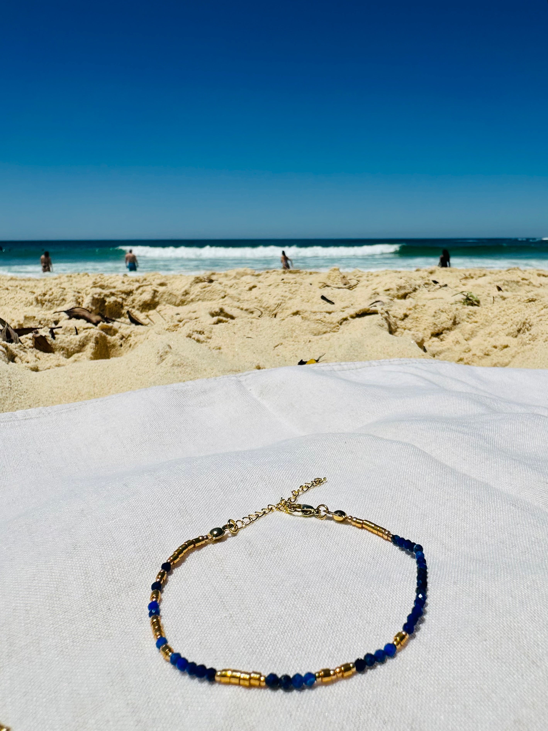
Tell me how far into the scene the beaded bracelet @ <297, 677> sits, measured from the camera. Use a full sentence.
The estimated depth of the beaded bracelet @ <297, 677> from the camera is 121 millimeters.

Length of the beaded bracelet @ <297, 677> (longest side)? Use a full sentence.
The physical length of the beaded bracelet @ <297, 677> comes to roughly 62 millimeters.

